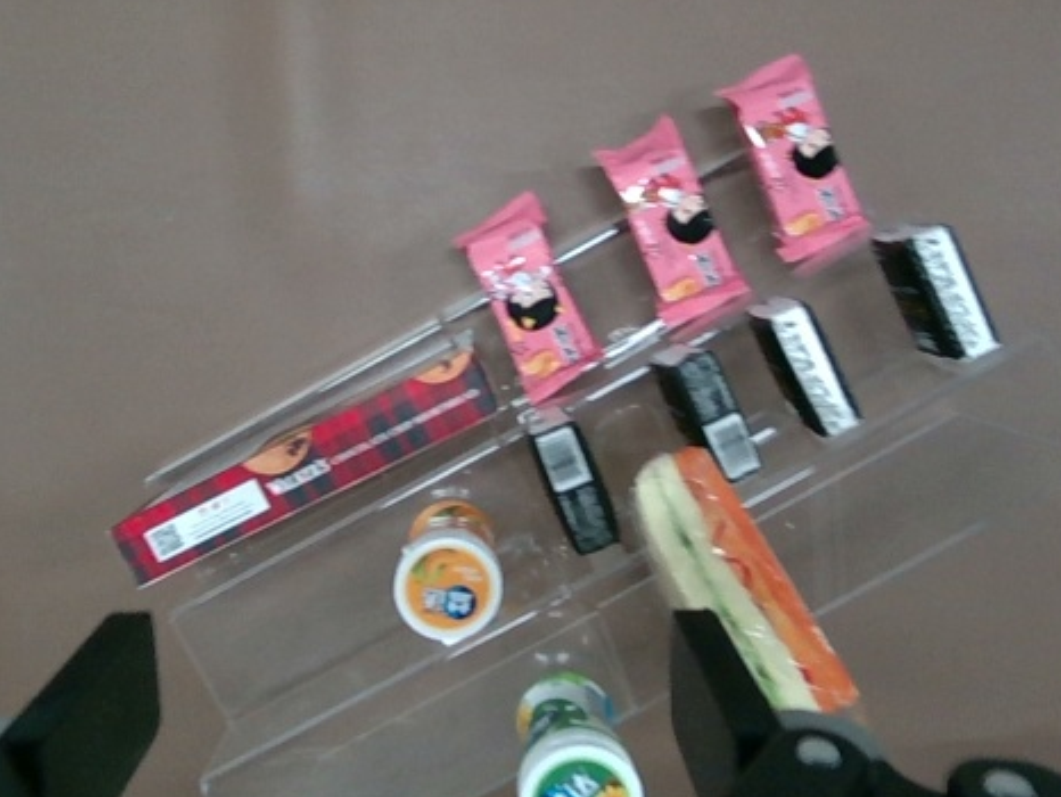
Do you know how wide the red tartan biscuit box at <438, 401> is?
=> It measures about 1.7 inches.
wondering how long the red tartan biscuit box at <438, 401> is
=> It's about 9.3 inches long.
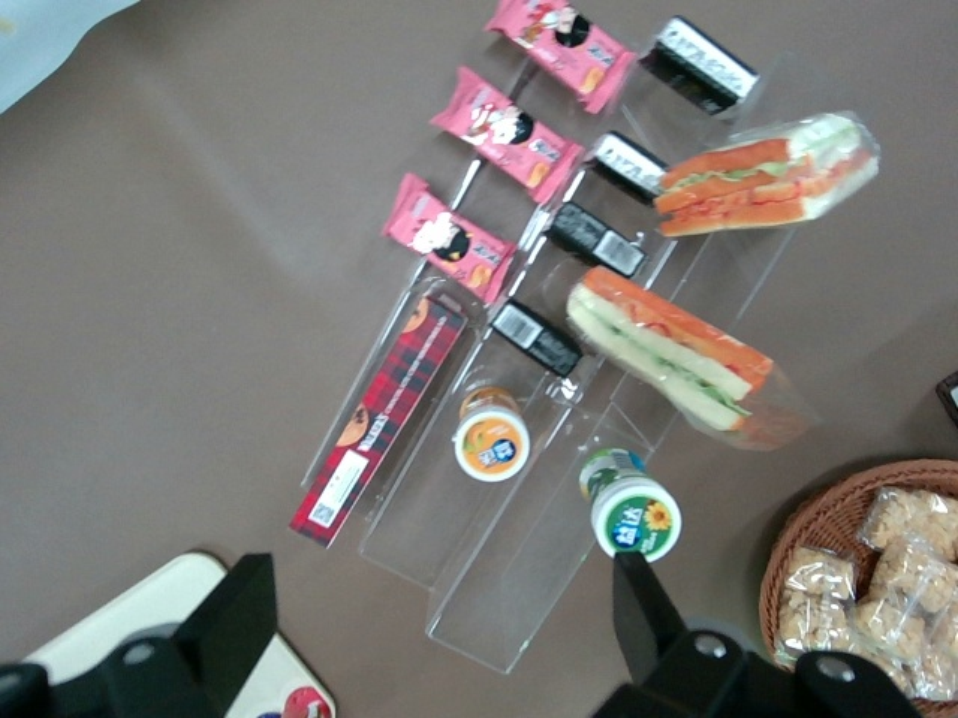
Do you know how wide the sandwich at <789, 172> is?
=> It measures about 2.1 inches.
